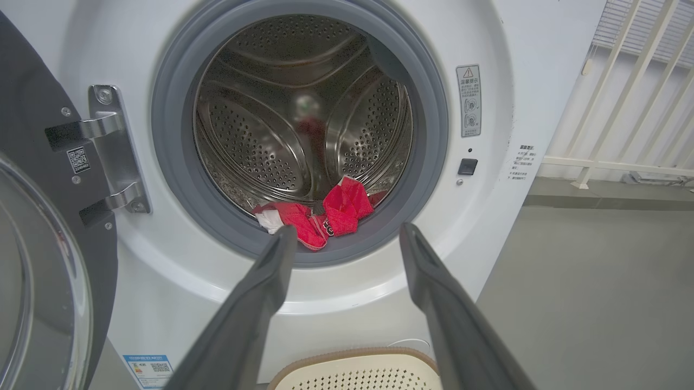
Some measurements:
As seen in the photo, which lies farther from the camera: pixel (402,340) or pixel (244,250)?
Pixel (402,340) lies farther out.
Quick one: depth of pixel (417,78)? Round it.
Its depth is about 28 centimeters.
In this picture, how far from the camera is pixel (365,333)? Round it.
I'd estimate 44 centimeters.
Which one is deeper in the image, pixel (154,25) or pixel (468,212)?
Farther: pixel (468,212)
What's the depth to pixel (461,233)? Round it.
Approximately 38 centimeters.
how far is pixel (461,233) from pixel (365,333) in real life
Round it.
Best guess: 23 centimeters.
